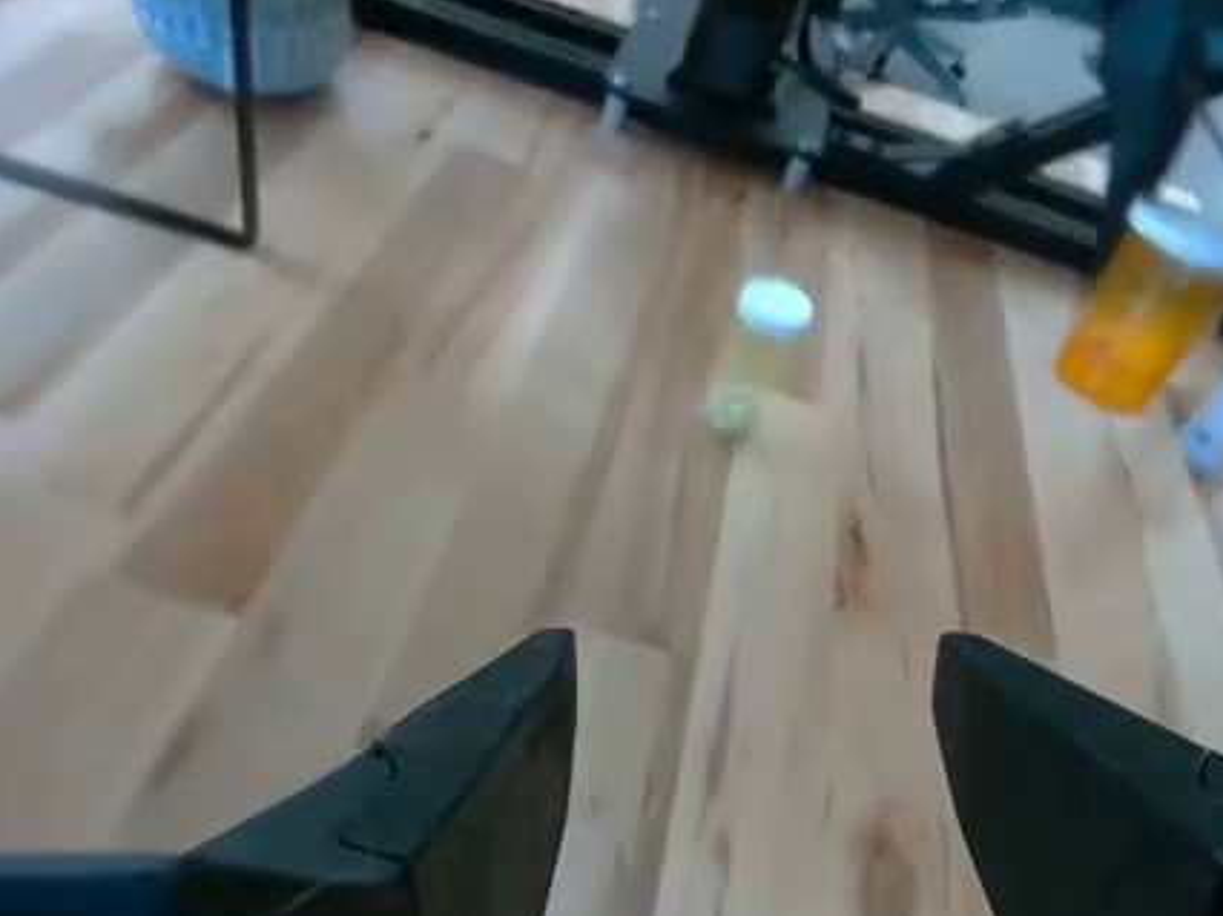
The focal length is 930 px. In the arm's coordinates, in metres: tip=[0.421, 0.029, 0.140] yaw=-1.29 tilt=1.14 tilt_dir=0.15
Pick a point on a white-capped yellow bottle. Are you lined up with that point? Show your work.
White-capped yellow bottle: pixel (776, 308)
Going straight down, the gripper lands: below the image
Error right in the image ≈ 0.043 m
Error up in the image ≈ 0.217 m
Image right, in the arm's axes = (cos(yaw), sin(yaw)) = (cos(-1.29), sin(-1.29)) = (0.277, -0.961)
Image up, in the arm's axes = (-sin(yaw), cos(yaw)) = (0.961, 0.277)
Move = error right * image right + error up * image up = 0.043 * (0.277, -0.961) + 0.217 * (0.961, 0.277) = (0.220, 0.019) m
Target = tip + move = (0.421, 0.029) + (0.220, 0.019) = (0.641, 0.048) m
Length of the move = sqrt(0.220^2 + 0.019^2) = 0.221 m
Lined up (within 0.02 m)? 0.221 >= 0.02, so no
